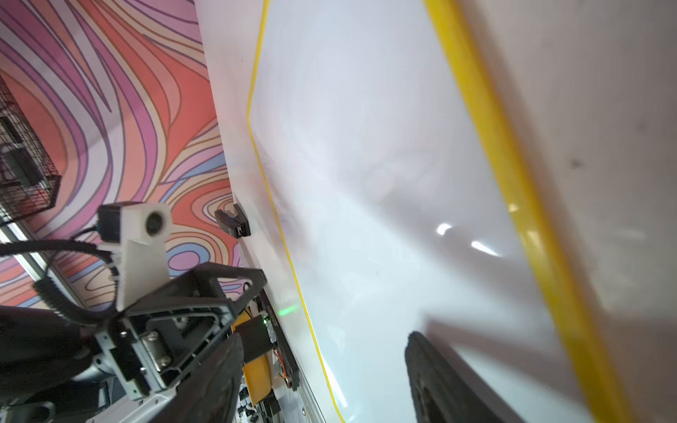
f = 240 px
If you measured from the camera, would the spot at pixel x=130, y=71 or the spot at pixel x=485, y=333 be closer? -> The spot at pixel x=485, y=333 is the nearer one.
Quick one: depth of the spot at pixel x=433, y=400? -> About 7.7 cm.
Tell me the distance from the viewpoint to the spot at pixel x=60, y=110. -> It's roughly 39.8 cm from the lens.
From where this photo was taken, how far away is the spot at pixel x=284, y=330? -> It's roughly 40.0 cm from the lens.
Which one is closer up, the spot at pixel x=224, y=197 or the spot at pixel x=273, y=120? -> Pretty sure it's the spot at pixel x=273, y=120.
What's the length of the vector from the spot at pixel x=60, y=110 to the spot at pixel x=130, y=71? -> Around 12.6 cm.
